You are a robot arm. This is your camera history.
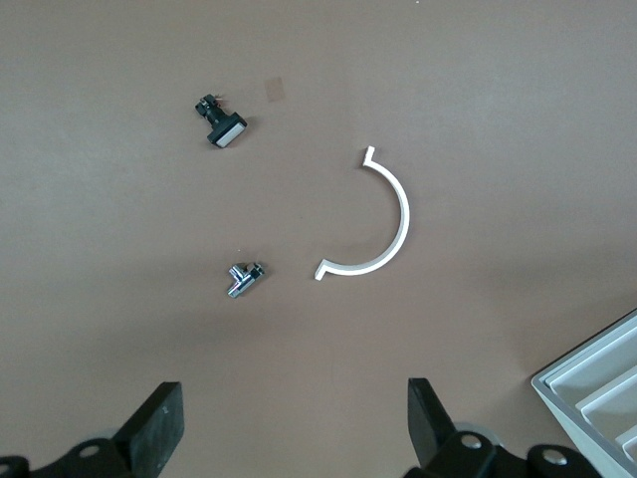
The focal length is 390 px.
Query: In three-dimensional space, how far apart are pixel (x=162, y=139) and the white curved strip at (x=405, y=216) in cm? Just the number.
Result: 34.5
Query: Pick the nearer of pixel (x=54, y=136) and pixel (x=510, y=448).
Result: pixel (x=54, y=136)
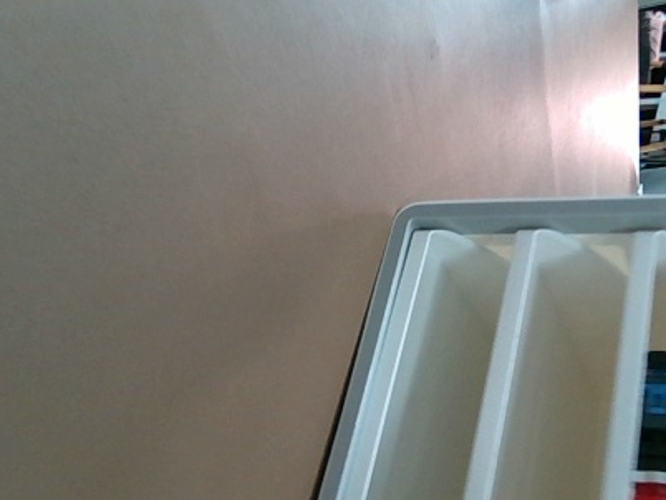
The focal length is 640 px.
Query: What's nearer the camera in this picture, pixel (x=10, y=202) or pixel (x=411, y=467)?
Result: pixel (x=10, y=202)
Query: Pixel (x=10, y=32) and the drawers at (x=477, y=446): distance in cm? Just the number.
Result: 25.6
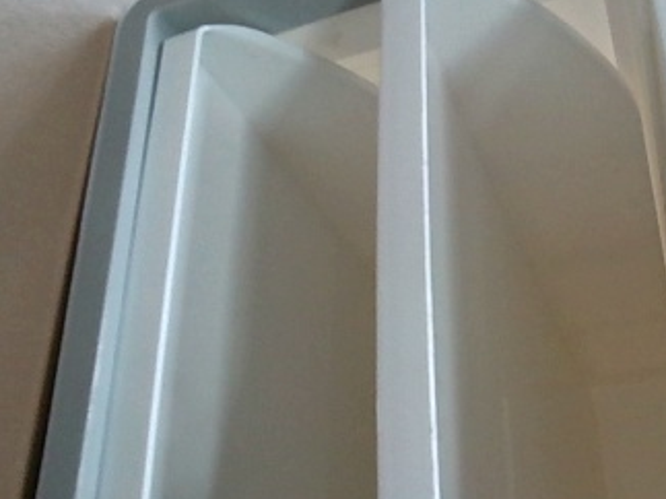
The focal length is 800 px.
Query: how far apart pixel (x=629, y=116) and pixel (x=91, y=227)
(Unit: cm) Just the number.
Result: 15.6
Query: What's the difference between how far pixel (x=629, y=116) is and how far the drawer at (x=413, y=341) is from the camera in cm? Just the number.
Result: 7.9
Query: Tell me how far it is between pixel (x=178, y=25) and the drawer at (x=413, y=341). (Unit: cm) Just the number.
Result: 13.0
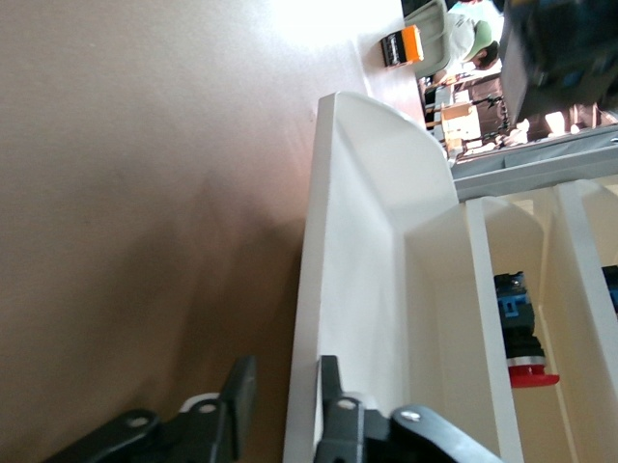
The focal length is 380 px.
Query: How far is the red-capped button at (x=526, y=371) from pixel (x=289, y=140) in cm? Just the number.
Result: 27.2
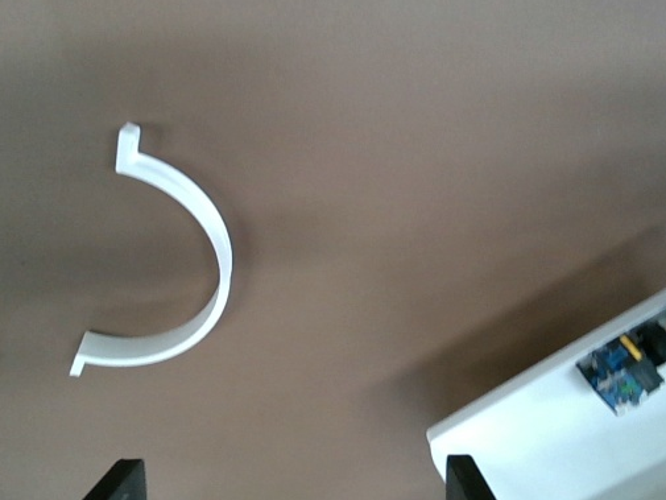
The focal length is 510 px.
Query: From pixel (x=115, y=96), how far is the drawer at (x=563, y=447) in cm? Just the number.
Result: 42.8
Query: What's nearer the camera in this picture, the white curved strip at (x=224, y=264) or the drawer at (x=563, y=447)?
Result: white curved strip
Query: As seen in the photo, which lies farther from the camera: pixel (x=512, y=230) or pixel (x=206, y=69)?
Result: pixel (x=512, y=230)
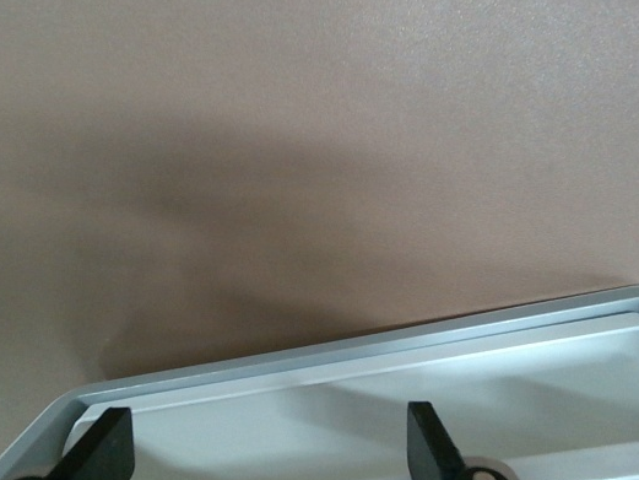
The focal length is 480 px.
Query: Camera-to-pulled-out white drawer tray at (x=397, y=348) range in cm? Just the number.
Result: 20.5
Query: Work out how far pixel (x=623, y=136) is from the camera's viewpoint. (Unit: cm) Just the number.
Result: 18.7
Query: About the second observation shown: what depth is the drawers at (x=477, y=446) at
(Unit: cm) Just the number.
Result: 31.4
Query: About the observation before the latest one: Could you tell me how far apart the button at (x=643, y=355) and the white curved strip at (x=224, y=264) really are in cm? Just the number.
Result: 28.4
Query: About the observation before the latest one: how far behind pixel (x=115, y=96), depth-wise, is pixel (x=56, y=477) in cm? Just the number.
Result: 13.3
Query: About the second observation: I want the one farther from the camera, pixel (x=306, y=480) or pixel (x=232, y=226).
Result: pixel (x=306, y=480)
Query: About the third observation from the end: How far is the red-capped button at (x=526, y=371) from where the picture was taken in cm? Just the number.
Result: 25.8
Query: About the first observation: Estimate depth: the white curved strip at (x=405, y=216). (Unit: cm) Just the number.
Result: 52.3
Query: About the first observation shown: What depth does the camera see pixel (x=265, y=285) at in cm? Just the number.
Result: 55.5
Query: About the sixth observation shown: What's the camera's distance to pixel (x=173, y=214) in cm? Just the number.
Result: 20.9
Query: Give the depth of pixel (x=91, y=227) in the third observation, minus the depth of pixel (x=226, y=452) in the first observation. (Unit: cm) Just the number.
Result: -39.3
